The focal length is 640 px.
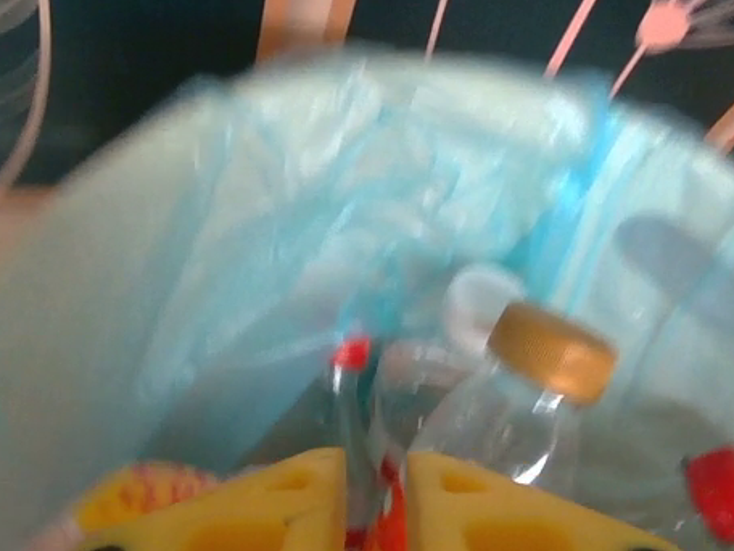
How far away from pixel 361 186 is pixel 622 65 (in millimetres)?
257

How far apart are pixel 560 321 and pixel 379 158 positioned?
0.266 ft

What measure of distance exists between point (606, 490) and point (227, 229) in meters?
0.178

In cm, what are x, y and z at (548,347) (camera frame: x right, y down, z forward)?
(5.8, 2.3, 20.6)

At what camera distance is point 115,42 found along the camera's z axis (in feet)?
0.931

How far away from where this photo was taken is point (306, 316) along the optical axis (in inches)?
9.41

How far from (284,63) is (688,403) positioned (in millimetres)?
239

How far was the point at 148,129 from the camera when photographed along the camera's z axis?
0.151m

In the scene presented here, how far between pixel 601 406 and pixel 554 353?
0.231ft

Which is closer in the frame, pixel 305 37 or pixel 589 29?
pixel 305 37

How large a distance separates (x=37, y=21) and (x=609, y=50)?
11.99 inches

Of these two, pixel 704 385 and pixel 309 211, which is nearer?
pixel 309 211

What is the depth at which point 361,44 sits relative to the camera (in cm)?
32.0

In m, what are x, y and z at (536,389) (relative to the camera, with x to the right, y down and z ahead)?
(0.055, 0.037, 0.208)

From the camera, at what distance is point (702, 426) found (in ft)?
0.785

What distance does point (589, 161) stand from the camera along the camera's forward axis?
0.217m

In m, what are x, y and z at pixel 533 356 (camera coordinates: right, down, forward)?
(0.054, 0.026, 0.207)

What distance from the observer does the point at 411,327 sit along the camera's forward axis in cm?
25.4

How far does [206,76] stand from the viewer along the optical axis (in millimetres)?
313

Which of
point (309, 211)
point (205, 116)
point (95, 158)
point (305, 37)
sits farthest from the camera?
point (95, 158)

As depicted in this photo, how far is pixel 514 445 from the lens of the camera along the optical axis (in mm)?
209

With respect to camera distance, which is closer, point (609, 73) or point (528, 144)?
point (528, 144)

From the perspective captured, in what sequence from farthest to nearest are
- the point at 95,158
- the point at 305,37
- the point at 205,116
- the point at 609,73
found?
the point at 609,73, the point at 95,158, the point at 305,37, the point at 205,116
